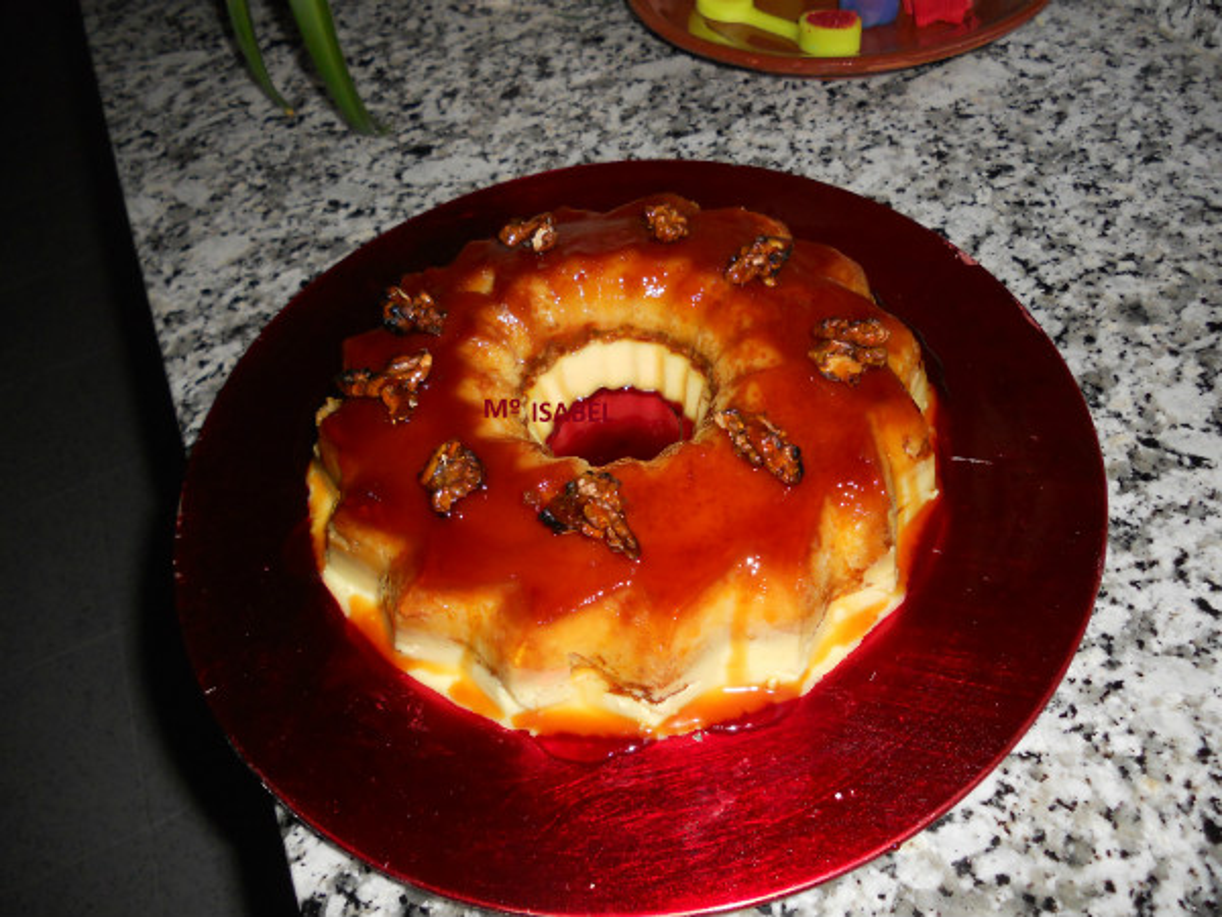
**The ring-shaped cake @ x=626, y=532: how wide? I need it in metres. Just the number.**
0.221

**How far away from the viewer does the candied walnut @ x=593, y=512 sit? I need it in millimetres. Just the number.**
473

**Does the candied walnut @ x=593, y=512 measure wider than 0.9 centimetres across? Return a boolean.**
true

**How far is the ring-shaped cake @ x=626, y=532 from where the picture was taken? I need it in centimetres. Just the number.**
47.4

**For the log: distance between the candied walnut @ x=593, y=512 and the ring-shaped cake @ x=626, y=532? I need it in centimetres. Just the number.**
1.3

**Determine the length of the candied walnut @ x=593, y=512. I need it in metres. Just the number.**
0.033

